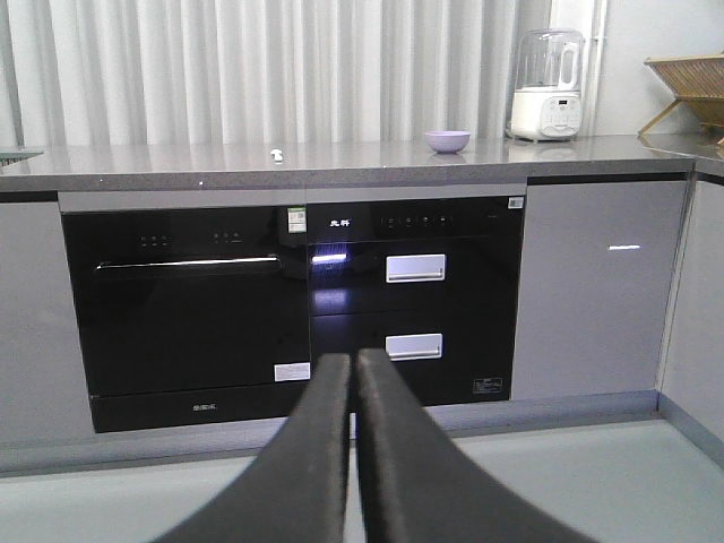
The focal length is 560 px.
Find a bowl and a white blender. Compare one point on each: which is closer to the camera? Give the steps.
Bowl: at (449, 140), depth: about 159.2 cm
White blender: at (545, 85), depth: about 192.0 cm
Depths: 159.2 < 192.0
Answer: bowl
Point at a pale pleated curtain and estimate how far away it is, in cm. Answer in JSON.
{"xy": [227, 68], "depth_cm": 189.7}
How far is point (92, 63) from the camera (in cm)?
187.0
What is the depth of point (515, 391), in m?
1.67
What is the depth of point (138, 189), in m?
1.35
